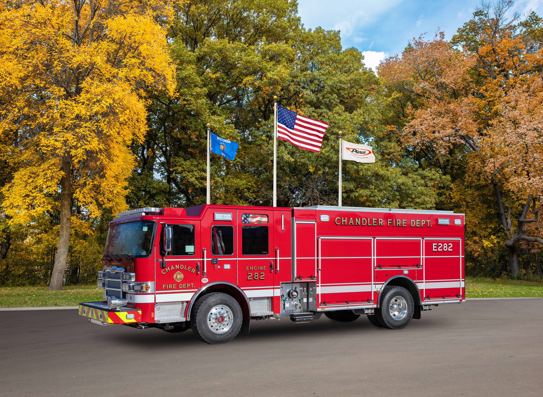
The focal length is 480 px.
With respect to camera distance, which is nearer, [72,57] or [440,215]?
[440,215]

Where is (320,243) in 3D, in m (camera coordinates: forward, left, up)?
(10.95, -1.11, -1.02)

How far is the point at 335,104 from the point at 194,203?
10.6m

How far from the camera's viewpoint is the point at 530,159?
28297 mm

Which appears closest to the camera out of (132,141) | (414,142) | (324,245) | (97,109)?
(324,245)

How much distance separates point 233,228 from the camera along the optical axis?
10047 mm

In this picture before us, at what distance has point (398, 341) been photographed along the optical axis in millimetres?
10055

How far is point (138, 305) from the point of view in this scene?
9094 mm

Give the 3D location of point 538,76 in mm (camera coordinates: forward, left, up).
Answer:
(31281, -17401, 7971)

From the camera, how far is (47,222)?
28672 millimetres

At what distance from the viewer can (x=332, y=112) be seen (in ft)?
92.1

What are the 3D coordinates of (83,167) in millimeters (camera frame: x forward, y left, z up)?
(22266, 8722, 1423)

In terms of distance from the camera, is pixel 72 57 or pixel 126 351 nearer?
pixel 126 351

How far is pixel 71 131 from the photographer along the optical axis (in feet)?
65.5

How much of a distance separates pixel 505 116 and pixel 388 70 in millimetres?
10010

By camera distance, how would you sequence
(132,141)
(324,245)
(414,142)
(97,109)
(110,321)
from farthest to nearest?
(414,142) → (132,141) → (97,109) → (324,245) → (110,321)

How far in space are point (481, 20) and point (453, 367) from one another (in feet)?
116

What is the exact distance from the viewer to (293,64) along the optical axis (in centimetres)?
3012

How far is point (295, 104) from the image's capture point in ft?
99.0

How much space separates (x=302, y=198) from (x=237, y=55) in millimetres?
9459

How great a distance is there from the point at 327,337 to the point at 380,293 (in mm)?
1841

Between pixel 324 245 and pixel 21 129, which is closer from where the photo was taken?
pixel 324 245

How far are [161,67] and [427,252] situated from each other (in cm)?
1531
